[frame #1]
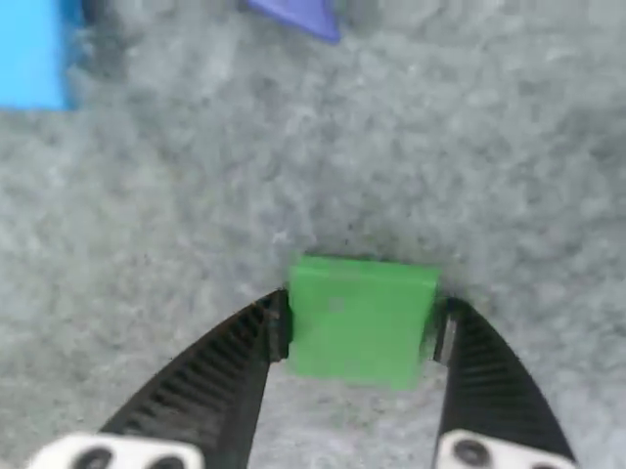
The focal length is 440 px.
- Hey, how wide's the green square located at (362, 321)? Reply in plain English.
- Around 4.0 cm, I'd say.
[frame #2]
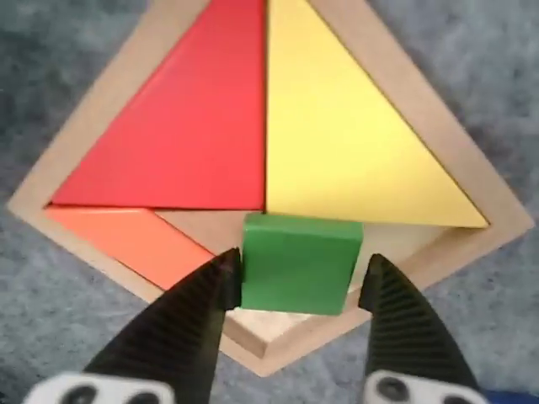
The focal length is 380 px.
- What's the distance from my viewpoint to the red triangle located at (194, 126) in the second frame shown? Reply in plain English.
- Maybe 11.0 cm.
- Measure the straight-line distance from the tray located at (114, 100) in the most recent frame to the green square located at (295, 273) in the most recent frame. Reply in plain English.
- Somewhere around 7.6 cm.
